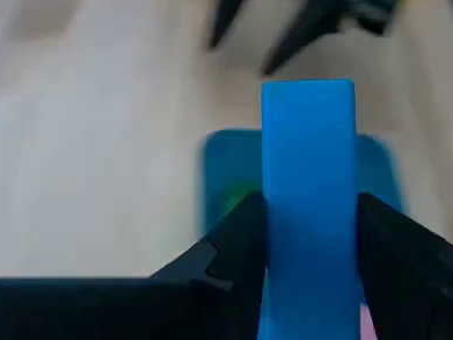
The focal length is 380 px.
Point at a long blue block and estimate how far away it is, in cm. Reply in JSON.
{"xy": [309, 323], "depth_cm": 9.1}
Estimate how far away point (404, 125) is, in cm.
35.2
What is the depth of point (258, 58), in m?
0.356
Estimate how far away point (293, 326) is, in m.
0.091
